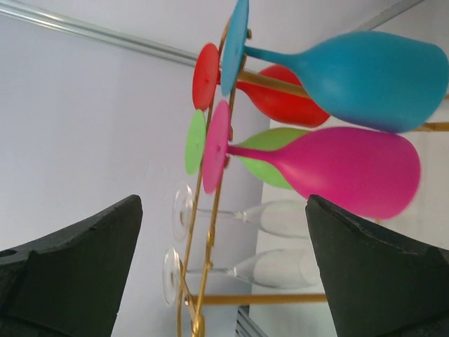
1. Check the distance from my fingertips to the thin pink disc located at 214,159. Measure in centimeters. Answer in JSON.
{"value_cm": 7.4}
